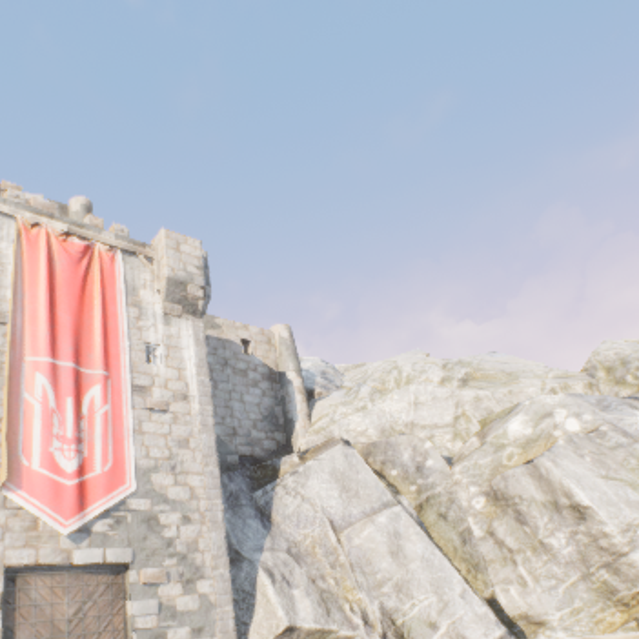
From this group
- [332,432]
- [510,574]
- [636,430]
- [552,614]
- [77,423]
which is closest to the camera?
[77,423]

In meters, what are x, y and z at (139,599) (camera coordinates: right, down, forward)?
(-4.54, 7.08, 13.45)

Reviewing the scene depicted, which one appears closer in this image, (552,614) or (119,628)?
(119,628)

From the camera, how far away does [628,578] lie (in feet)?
55.2

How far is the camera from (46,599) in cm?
1225

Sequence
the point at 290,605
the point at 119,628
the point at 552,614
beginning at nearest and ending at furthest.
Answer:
the point at 119,628 → the point at 290,605 → the point at 552,614

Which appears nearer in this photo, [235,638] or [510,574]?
[235,638]

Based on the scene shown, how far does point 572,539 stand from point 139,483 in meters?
13.6

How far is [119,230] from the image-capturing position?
62.4ft

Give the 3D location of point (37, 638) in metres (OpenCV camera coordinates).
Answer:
(-6.36, 7.17, 11.72)

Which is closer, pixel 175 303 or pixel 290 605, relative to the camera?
pixel 290 605

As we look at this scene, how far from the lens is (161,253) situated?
1936 centimetres

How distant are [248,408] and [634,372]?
1558 cm

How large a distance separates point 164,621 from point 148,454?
4.50 m

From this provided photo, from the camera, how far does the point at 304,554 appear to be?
59.7 ft

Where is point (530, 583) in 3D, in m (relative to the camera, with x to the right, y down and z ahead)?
(6.77, 8.57, 18.20)

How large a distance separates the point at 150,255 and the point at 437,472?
13366 millimetres

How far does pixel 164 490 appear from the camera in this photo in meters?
15.4

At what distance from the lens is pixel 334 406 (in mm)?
24400

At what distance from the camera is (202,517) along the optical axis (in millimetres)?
15823

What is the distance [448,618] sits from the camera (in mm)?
17031

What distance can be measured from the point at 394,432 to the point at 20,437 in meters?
14.9

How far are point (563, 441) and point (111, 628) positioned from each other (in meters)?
15.9
